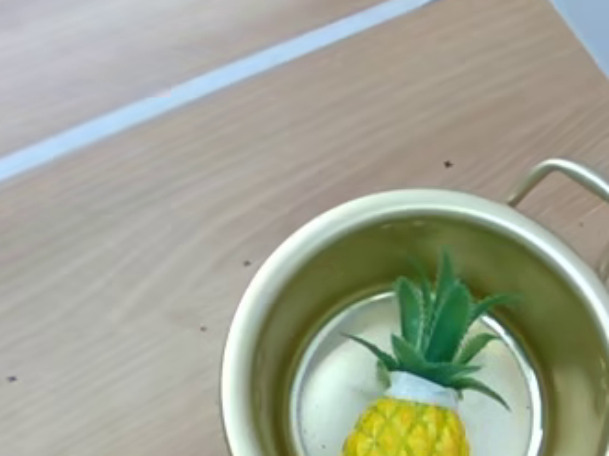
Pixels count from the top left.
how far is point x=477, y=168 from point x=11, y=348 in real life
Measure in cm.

~25.0 cm

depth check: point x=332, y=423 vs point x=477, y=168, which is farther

point x=477, y=168

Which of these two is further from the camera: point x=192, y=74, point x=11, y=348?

point x=192, y=74

